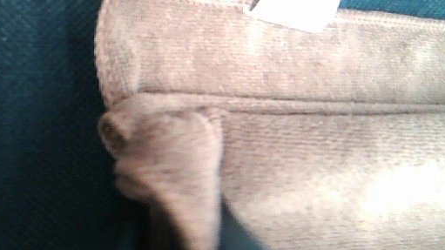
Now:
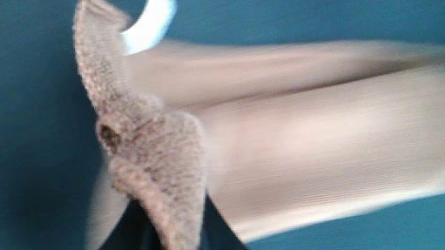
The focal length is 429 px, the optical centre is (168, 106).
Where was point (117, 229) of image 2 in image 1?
on the gripper
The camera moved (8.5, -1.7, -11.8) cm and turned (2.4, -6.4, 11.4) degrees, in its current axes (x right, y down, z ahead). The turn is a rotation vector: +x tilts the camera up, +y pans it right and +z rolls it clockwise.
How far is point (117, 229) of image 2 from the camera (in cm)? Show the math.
Match in image 1: it moves with the camera, so can't triangulate
Depth ~ 9.2 cm
